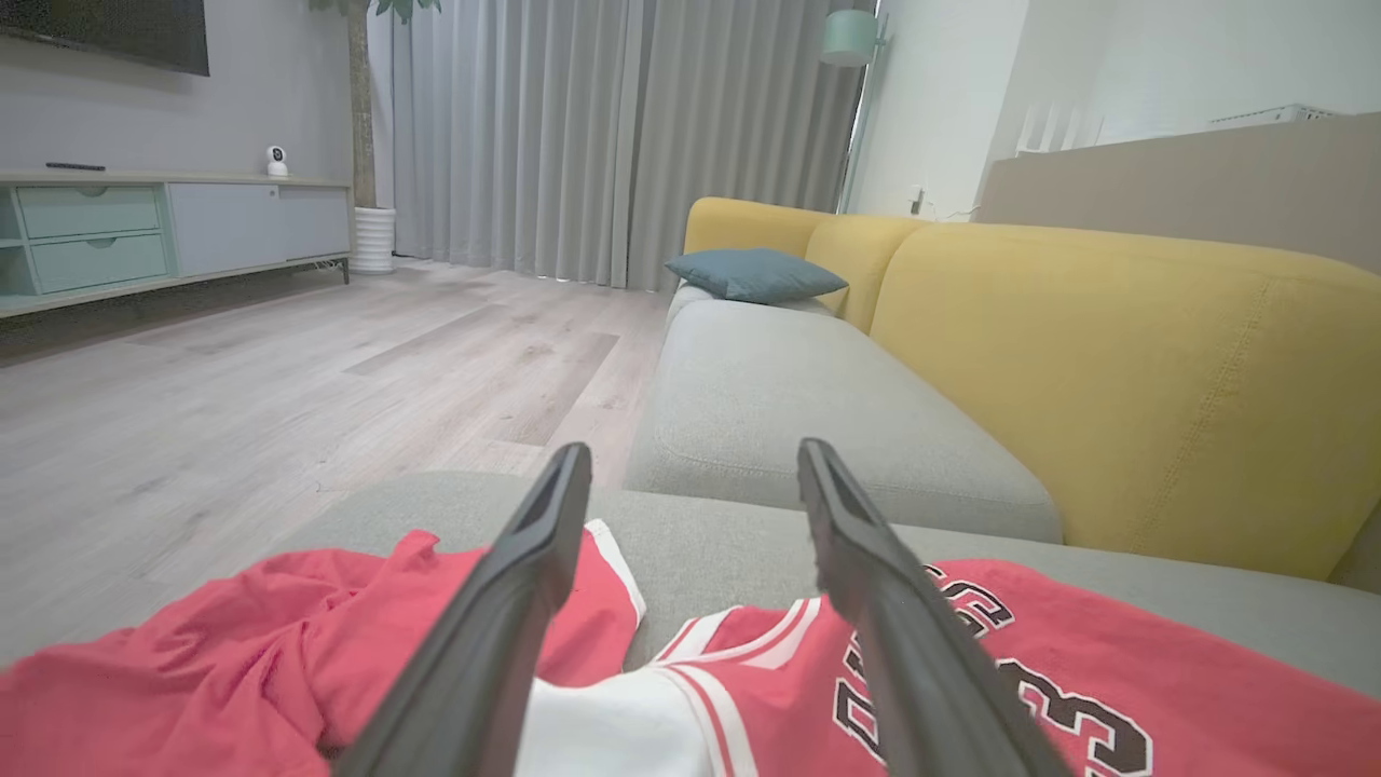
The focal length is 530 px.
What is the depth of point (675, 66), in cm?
327.6
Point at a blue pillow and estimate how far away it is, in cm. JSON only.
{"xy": [764, 276], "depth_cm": 169.8}
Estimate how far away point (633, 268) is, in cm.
371.5
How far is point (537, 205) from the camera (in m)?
3.568
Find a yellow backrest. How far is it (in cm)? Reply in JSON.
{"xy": [1162, 363], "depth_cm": 59.6}
